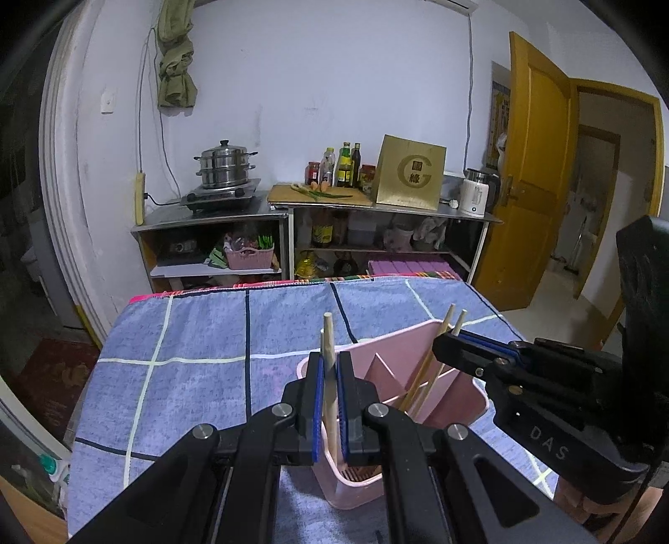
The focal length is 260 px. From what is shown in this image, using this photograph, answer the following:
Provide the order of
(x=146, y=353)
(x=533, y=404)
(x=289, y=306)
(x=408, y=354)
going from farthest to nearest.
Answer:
(x=289, y=306) → (x=146, y=353) → (x=408, y=354) → (x=533, y=404)

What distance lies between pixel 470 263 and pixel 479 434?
130.8 centimetres

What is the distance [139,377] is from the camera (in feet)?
0.939

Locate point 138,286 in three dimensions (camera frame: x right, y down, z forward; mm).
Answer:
(-916, -28, 965)

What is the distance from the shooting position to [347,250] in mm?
1449

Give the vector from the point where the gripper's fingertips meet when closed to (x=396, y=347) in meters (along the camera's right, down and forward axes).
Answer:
(0.058, 0.014, 0.090)

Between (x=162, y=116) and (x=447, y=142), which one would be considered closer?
(x=162, y=116)

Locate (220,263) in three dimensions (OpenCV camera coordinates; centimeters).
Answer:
(-51.8, -13.5, 111.2)

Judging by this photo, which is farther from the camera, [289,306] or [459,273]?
[459,273]

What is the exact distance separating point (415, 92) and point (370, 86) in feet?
0.909

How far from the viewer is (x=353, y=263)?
1.562m

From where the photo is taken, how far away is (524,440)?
6.3 cm

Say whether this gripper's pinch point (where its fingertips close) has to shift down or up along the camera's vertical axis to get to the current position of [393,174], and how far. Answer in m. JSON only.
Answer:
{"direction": "up", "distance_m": 0.539}

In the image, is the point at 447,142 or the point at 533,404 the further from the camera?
the point at 447,142

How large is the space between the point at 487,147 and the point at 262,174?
1.496 meters

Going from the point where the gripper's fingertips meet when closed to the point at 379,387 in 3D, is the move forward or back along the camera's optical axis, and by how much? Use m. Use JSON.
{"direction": "forward", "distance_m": 0.080}

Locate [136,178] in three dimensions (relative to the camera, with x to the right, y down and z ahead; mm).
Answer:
(-859, -505, 802)

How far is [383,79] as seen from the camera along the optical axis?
1.060m

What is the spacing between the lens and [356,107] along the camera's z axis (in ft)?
3.787

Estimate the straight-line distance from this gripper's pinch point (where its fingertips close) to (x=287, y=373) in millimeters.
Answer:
225

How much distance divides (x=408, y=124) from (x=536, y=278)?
1.507 metres

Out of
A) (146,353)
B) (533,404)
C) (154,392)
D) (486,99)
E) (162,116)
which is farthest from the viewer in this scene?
(486,99)

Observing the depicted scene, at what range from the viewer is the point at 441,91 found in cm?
109.8

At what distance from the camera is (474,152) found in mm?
1334

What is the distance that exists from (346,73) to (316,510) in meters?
1.656

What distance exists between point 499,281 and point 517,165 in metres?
0.767

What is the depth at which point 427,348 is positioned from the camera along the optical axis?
24.4 cm
